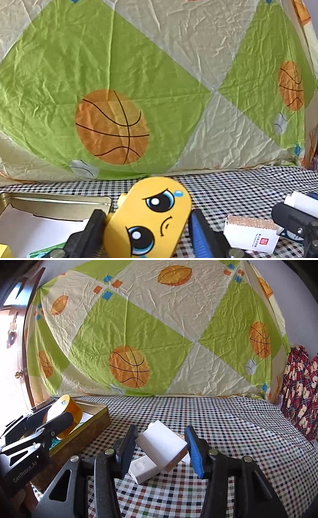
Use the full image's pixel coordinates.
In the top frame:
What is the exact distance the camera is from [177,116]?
1.494 feet

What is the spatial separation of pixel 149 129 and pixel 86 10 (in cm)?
29.6

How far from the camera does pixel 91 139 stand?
0.40m

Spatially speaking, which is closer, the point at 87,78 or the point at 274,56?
the point at 87,78

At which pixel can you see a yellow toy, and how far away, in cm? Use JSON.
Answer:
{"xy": [149, 228], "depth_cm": 9.7}

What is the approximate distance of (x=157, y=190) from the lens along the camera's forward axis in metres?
0.12

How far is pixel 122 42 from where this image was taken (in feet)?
1.32

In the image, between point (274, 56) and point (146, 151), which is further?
point (274, 56)

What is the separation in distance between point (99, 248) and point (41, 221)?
247 mm

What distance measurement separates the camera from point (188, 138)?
47.0 centimetres

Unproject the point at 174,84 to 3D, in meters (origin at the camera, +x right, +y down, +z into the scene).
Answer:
(0.034, -0.097, 0.446)

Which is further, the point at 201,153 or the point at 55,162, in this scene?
the point at 201,153

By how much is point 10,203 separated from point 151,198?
0.968 feet

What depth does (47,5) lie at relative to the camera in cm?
33.9

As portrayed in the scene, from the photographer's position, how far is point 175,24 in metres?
0.43

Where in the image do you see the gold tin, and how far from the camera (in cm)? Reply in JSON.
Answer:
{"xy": [51, 199], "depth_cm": 27.3}

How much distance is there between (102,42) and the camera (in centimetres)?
38.8

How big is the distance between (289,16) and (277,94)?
31.2 cm

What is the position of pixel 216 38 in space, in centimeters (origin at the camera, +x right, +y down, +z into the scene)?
(14.3, -22.6, 46.5)
